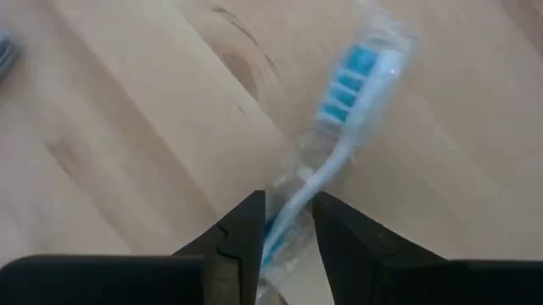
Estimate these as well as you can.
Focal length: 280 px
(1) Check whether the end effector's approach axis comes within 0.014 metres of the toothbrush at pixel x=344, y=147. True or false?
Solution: false
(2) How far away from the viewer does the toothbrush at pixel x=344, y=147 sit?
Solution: Roughly 0.105 metres from the viewpoint.
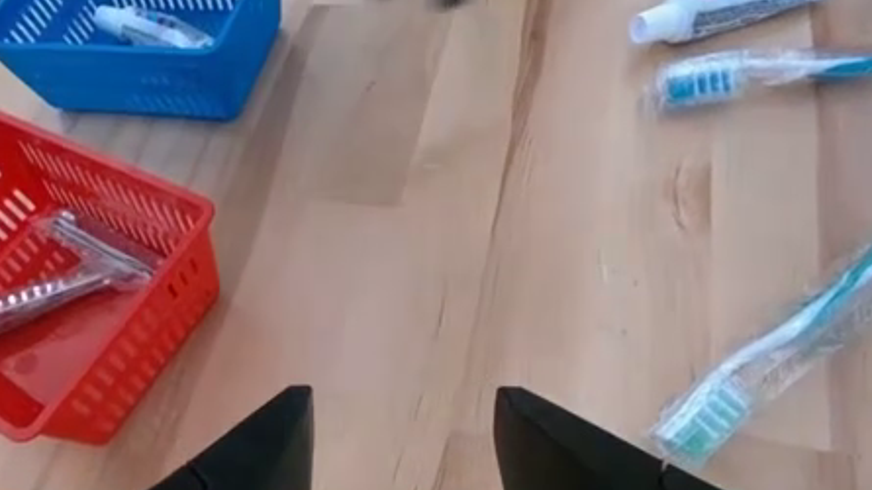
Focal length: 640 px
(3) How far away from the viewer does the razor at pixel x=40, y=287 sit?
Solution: Roughly 0.305 metres from the viewpoint.
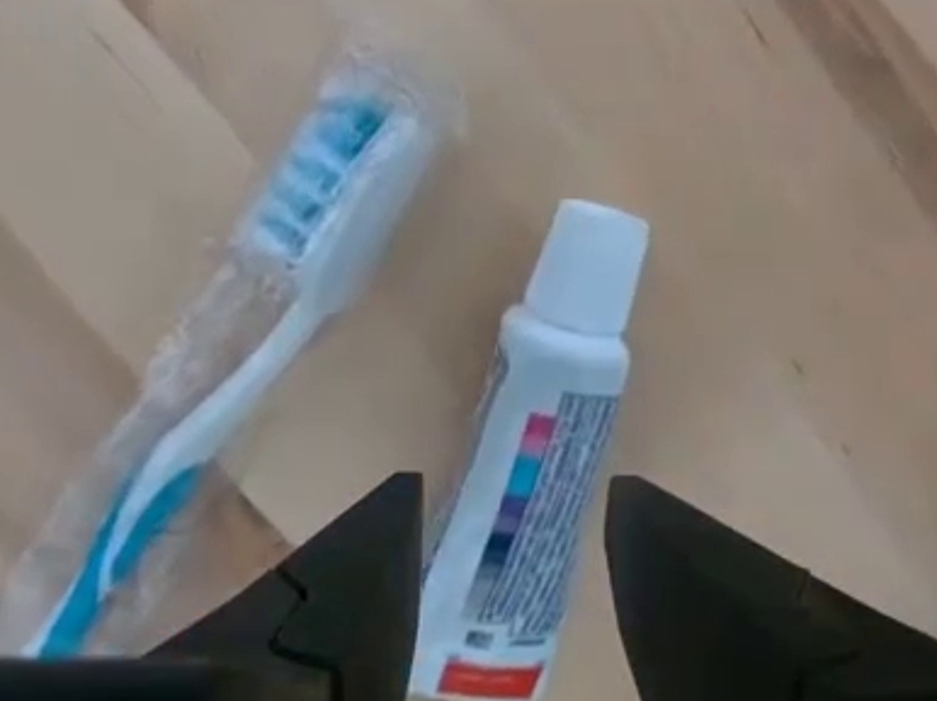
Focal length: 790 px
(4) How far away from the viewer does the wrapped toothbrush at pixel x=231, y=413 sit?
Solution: Roughly 0.139 metres from the viewpoint.
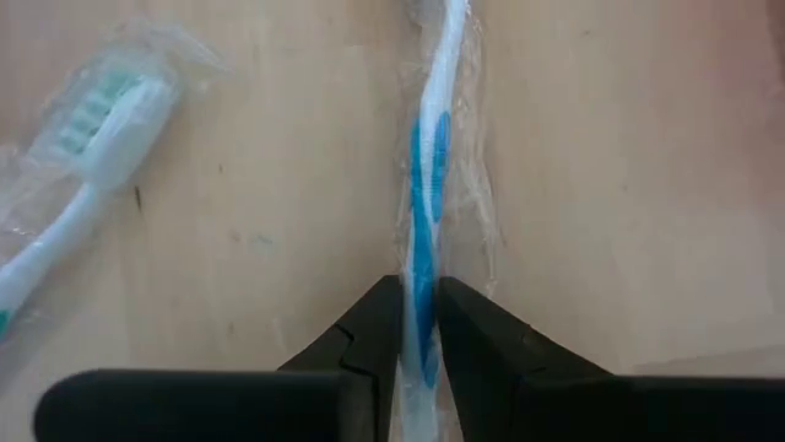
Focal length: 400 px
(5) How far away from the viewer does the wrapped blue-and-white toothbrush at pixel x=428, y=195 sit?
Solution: Roughly 0.090 metres from the viewpoint.
